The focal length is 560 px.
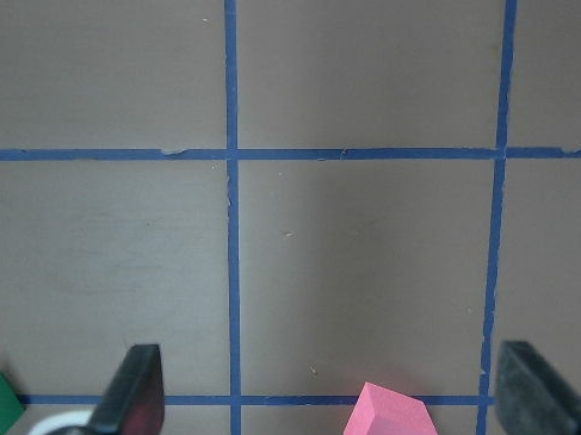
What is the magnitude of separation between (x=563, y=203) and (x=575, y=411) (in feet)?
1.46

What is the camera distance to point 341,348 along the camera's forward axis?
20.91 inches

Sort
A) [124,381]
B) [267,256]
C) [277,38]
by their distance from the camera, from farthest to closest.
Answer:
[267,256] > [277,38] > [124,381]

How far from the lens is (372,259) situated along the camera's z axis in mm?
515

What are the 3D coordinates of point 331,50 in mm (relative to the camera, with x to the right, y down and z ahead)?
(35, -144, 482)

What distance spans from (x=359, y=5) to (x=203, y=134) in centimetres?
17.4

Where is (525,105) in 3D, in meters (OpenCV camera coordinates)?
(0.206, -0.098, 0.490)

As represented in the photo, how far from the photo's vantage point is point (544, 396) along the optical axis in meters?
0.12

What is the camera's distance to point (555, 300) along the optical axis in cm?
52.2

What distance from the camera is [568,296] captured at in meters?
0.52

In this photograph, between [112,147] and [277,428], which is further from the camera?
[277,428]

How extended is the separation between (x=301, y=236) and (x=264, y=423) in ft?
0.63

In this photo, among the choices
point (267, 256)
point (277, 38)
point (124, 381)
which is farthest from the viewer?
point (267, 256)

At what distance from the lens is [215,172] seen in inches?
19.75

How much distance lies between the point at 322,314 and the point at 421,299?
0.306ft

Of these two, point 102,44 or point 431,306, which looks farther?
point 431,306

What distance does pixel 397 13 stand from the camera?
0.48m

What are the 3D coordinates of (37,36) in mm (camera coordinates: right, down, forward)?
(-219, -157, 482)

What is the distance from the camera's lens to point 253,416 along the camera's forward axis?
544 millimetres

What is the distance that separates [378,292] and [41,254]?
1.036ft

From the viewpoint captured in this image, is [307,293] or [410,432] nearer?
[410,432]

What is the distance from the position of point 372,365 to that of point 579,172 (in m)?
0.26

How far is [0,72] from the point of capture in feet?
1.60
